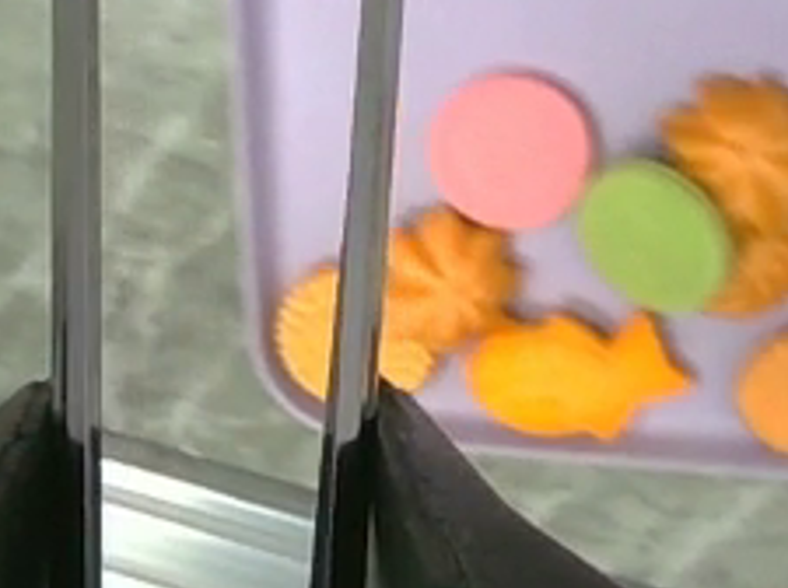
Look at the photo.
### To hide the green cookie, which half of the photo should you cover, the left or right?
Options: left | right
right

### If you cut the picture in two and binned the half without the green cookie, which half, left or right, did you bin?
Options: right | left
left

